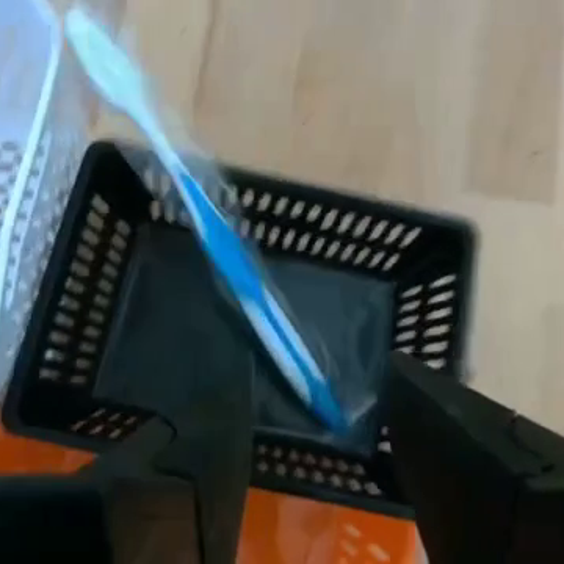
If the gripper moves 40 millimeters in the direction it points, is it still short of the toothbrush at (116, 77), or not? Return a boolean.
True

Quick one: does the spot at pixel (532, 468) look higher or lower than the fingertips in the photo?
Lower

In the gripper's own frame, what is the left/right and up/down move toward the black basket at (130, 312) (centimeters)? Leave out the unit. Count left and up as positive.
(7.2, -3.7)

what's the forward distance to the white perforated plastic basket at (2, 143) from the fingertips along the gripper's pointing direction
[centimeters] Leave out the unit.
15.4

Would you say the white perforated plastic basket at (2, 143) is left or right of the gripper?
left

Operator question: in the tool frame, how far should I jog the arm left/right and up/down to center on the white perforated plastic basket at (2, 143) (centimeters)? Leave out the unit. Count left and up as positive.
(13.8, 3.4)

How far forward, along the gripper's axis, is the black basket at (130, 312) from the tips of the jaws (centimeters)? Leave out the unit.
11.3

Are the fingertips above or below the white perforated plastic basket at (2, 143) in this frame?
Below

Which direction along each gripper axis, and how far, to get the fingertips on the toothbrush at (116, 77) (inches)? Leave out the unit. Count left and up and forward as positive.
(2.6, 2.4, 4.0)

